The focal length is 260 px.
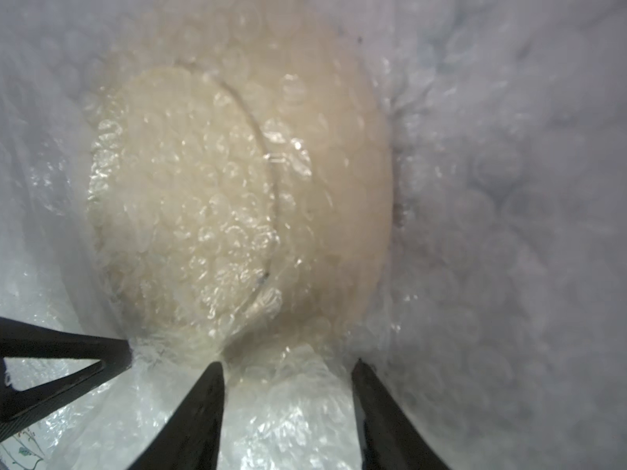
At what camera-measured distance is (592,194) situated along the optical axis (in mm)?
74

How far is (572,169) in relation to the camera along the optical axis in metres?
0.074

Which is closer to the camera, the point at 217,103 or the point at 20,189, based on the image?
the point at 217,103

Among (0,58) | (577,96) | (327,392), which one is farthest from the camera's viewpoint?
(0,58)

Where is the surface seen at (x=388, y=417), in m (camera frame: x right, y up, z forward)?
(0.019, -0.045, 0.072)

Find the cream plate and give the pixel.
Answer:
(200,212)

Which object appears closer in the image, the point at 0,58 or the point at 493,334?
the point at 493,334

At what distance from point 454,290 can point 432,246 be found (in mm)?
14

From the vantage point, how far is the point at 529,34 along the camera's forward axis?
2.87 inches

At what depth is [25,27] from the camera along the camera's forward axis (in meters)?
0.146

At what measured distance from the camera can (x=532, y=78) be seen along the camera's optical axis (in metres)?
0.074

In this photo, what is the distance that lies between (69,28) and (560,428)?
0.263m

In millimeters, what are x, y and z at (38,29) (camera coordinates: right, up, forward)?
(-167, 116, 142)

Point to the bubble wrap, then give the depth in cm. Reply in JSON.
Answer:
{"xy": [484, 203], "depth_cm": 8.1}

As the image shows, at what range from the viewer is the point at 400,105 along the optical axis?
3.31 inches

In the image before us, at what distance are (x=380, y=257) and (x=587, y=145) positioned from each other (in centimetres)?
5.7

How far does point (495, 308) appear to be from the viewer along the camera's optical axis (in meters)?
0.084

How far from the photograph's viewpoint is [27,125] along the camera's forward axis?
0.517 feet

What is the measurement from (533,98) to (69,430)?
0.329 metres
